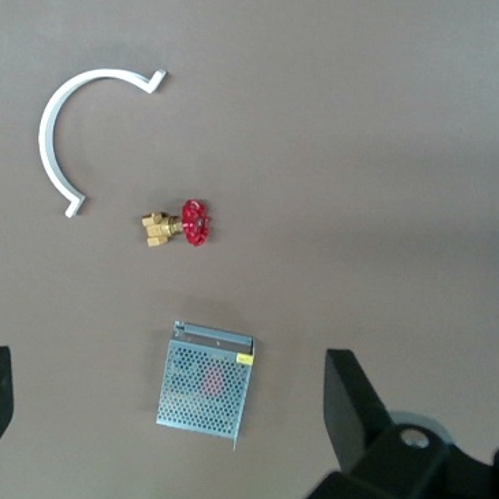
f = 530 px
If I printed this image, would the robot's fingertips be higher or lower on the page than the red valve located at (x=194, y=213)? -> Lower
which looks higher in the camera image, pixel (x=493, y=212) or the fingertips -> Pixel (x=493, y=212)
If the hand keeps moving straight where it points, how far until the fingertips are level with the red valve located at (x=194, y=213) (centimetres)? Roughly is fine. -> Approximately 42 centimetres
